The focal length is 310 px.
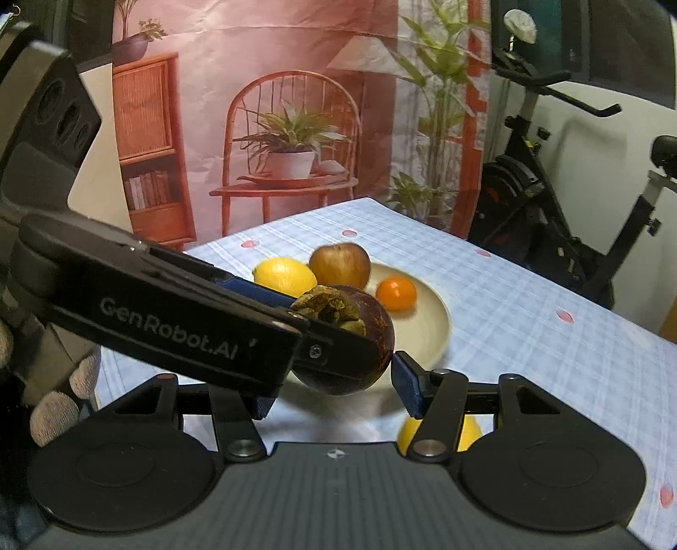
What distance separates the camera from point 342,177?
96.5 centimetres

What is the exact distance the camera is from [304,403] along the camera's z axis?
23.4 cm

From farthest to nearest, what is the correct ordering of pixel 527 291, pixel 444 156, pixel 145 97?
pixel 444 156, pixel 145 97, pixel 527 291

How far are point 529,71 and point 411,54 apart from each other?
20.92 inches

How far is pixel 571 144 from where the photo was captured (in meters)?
0.958

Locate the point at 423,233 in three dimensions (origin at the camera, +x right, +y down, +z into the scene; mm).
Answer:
(152, -73, 520)

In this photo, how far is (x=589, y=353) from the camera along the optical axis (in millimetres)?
266

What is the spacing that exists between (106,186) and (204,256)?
619 millimetres

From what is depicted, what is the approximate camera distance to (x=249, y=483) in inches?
1.77

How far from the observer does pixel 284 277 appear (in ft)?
0.924

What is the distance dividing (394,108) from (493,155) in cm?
62.2

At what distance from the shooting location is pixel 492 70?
0.880 m

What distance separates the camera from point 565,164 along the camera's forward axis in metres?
1.020

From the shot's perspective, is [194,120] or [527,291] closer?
[527,291]

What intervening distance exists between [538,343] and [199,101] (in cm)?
91.3

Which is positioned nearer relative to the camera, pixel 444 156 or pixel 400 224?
pixel 400 224

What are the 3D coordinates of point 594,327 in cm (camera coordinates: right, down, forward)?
(33.9, 6.6, 30.4)

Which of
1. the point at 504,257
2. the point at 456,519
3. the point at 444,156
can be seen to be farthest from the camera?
the point at 504,257

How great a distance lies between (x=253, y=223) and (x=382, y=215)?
500 millimetres

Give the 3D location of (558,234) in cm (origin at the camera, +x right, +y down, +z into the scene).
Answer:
(75.2, -14.1, 86.0)

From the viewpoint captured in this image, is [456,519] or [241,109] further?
[241,109]

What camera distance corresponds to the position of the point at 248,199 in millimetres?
909

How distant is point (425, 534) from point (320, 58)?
3.195 feet
